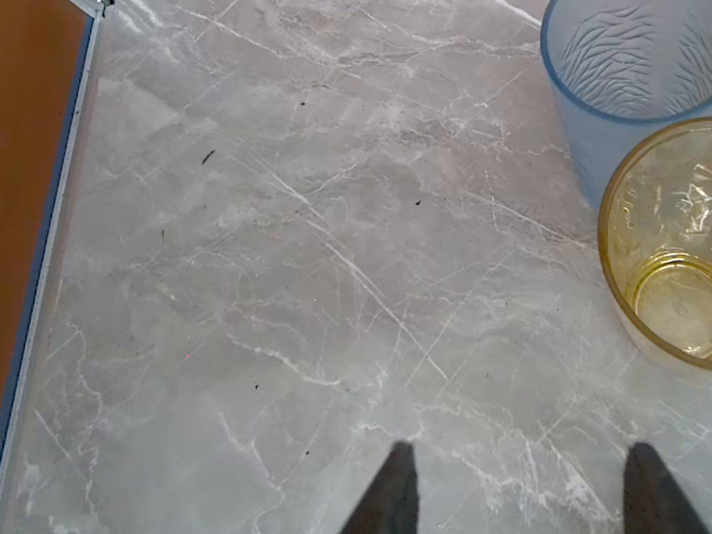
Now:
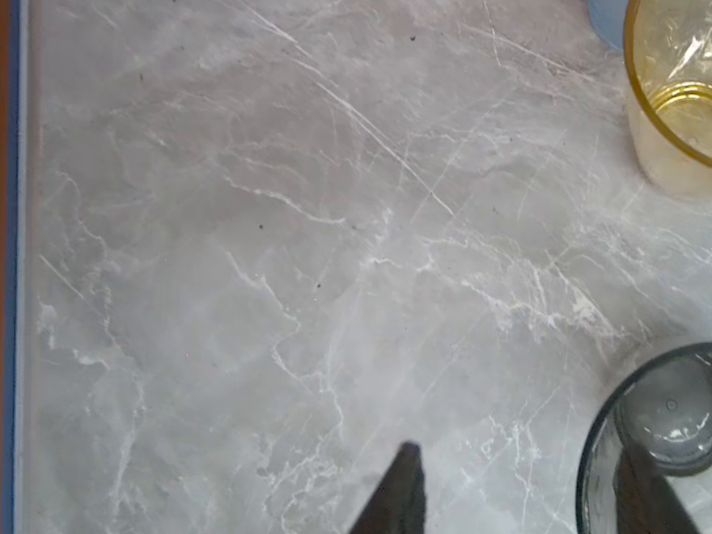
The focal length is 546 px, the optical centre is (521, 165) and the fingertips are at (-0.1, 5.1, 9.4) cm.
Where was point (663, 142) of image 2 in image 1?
[637, 330]
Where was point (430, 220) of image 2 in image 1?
[424, 385]
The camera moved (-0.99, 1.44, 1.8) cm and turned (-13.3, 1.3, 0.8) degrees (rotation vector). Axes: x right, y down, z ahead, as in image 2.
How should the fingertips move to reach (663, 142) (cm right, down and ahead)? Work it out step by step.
In image 1: (637, 330)
Lens distortion: small, but non-square pixels can throw off triangulation
Depth: about 17.0 cm
Right of the camera = (x - centre x) * depth / focal length = (663 - 521) * 17.0 / 546 = 4.4 cm
Down from the camera = (y - centre y) * depth / focal length = (142 - 165) * 17.0 / 546 = -0.7 cm
Offset = (right, down, depth) - fingertips = (4.4, -0.7, 17.0) - (-0.1, 5.1, 9.4) = (4.5, -5.8, 7.6) cm
Between the fingers? no
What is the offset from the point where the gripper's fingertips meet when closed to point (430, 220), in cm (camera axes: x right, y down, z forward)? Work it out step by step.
In image 1: (424, 385)
Lens distortion: small, but non-square pixels can throw off triangulation
Depth: about 31.6 cm
Right of the camera: about -5.3 cm
Down from the camera: about 3.0 cm
Offset = (right, down, depth) - fingertips = (-5.3, 3.0, 31.6) - (-0.1, 5.1, 9.4) = (-5.2, -2.1, 22.2) cm
Between the fingers? no
